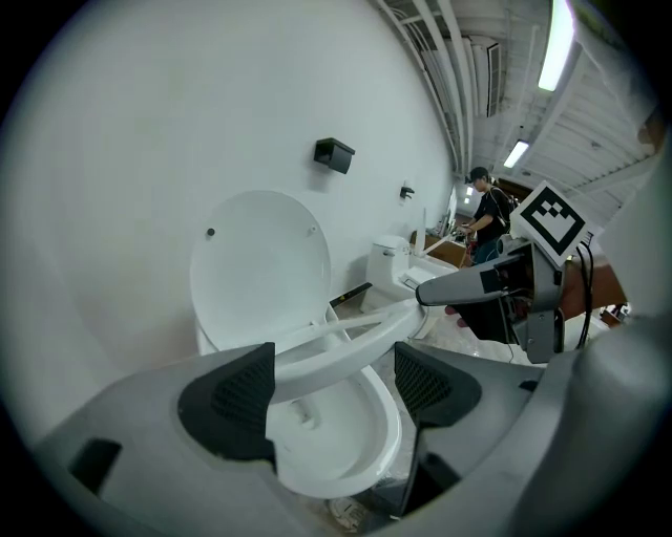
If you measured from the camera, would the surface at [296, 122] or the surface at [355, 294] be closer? The surface at [296, 122]
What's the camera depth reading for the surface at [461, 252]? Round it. 188 cm
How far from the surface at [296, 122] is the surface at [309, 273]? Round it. 64 cm
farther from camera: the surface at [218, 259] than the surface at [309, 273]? No
